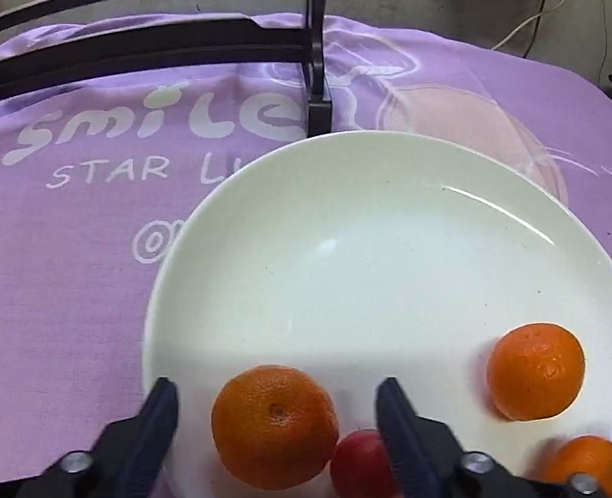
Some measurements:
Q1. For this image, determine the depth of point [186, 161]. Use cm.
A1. 23.6 cm

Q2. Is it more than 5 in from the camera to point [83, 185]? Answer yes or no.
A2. Yes

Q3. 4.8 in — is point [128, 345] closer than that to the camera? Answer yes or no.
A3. No

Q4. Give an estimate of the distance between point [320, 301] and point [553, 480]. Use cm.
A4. 13.2 cm

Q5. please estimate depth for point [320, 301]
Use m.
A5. 0.183 m

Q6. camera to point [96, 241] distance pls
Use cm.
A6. 19.6 cm

